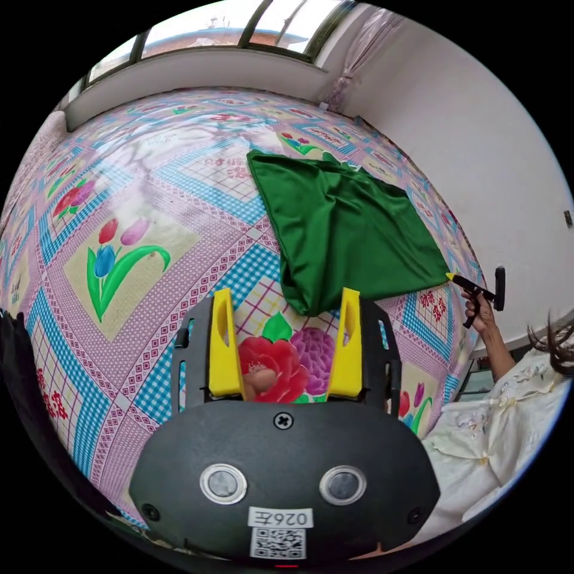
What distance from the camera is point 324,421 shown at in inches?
1.77

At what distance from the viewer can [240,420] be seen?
0.147ft

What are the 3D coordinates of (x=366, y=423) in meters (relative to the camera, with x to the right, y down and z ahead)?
(0.027, 0.045, 0.044)

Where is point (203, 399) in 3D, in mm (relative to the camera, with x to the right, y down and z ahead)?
(-36, 45, 57)

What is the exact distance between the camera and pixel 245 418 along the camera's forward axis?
46 mm

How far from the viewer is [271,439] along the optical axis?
0.04 m

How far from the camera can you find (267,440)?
4.0 centimetres

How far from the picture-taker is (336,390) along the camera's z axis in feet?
0.21

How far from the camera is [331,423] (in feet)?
0.15

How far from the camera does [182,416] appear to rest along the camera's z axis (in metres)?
0.04

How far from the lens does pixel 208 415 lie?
0.04 m
